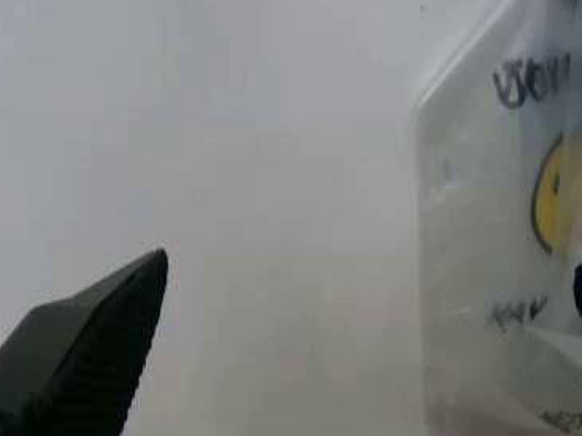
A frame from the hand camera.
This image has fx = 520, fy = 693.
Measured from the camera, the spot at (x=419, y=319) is 44.8 centimeters away.
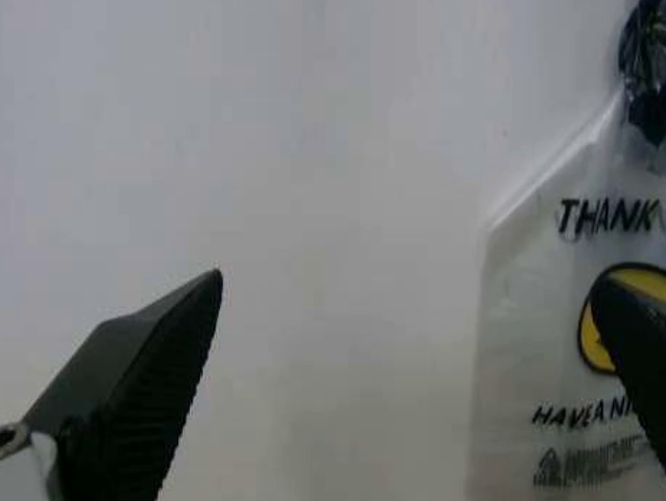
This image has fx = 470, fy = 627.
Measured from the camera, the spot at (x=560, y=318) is 43.1 centimeters away.
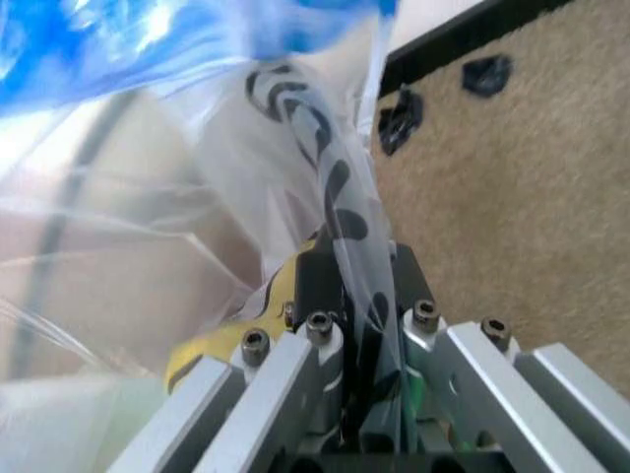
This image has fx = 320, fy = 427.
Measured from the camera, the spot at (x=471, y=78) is 41.9 centimeters away.
